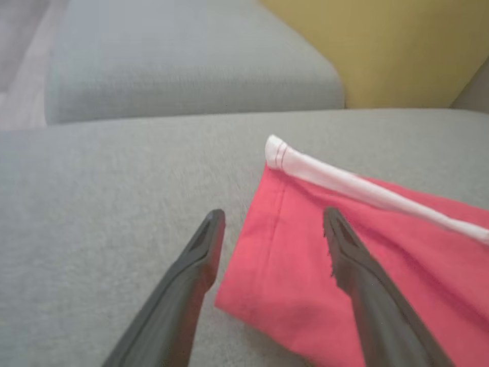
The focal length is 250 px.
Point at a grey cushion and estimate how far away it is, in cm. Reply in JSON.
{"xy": [157, 57], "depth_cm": 38.7}
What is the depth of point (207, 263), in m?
0.079
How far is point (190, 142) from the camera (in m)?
0.232
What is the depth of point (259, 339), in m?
0.127
